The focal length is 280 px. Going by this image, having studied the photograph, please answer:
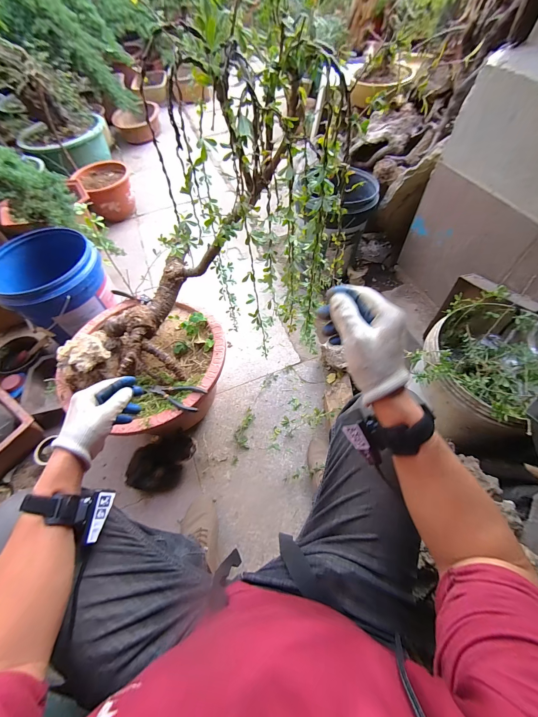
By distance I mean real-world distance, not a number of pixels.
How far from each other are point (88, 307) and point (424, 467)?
988mm

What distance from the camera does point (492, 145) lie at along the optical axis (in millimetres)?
742

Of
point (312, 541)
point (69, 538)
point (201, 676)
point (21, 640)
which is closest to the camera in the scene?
point (201, 676)

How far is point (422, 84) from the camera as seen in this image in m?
1.123

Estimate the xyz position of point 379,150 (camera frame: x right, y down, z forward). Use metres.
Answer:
(0.432, -0.814, 1.102)

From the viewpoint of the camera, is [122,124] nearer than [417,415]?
No

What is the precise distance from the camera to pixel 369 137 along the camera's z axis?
1084 mm

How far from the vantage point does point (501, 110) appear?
2.290ft

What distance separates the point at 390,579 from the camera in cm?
40.0

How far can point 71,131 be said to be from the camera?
5.153 feet

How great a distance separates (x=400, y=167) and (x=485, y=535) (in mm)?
1185

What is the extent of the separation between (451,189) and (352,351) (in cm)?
89.0

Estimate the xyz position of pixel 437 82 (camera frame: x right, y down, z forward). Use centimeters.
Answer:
(64.9, -106.7, 109.1)

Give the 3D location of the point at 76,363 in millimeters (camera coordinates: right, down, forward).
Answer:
(-446, 11, 656)

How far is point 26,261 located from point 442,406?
128.6 cm

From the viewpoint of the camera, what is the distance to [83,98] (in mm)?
1673

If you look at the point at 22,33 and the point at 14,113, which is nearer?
the point at 22,33

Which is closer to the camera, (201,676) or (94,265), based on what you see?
(201,676)

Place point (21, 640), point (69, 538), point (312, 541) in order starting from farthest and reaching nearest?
point (312, 541) → point (69, 538) → point (21, 640)

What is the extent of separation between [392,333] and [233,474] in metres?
0.692

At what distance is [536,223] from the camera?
0.707m

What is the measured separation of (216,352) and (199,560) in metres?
0.481

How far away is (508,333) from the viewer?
0.704 m
